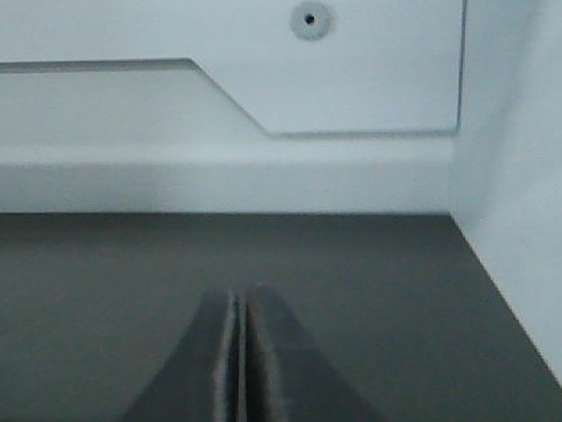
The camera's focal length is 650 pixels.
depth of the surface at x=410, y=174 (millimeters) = 975
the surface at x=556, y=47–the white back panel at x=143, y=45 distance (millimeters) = 556
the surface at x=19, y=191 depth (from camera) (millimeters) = 1024
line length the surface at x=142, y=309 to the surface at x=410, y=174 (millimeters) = 468
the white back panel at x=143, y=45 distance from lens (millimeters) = 907
